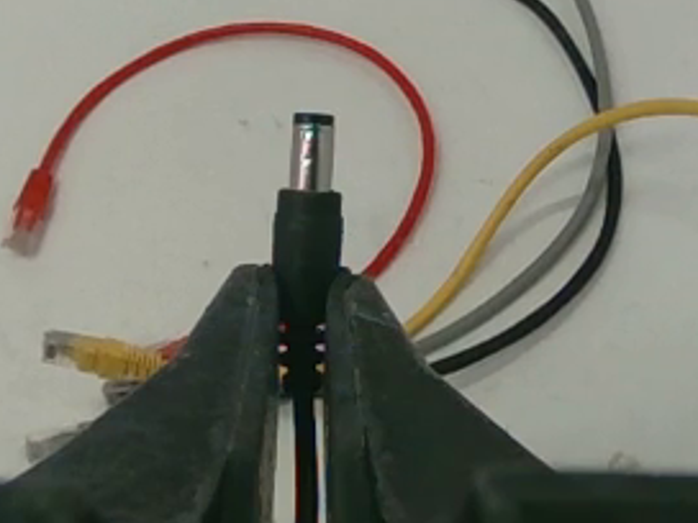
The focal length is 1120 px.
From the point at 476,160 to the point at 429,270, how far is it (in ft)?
0.207

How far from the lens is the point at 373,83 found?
21.16 inches

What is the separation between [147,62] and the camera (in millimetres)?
558

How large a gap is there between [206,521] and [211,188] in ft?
1.468

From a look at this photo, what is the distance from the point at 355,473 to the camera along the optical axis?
85 millimetres

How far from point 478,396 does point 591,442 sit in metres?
0.045

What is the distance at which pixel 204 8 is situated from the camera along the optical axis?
0.579 m

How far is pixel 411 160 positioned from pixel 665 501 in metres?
0.478

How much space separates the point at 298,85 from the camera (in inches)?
21.27

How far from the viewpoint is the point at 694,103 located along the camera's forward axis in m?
0.458

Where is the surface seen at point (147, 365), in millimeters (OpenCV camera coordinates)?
(-74, 38, 415)

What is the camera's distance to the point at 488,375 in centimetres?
44.4

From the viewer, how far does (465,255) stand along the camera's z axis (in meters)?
0.470

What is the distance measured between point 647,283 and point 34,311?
25.9 cm

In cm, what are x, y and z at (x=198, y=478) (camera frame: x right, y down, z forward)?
(-1.1, 1.5, 8.0)

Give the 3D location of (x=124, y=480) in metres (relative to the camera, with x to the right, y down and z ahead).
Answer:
(-0.016, 0.015, 0.080)

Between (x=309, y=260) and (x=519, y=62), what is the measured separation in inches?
16.47

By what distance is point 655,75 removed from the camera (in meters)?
0.524
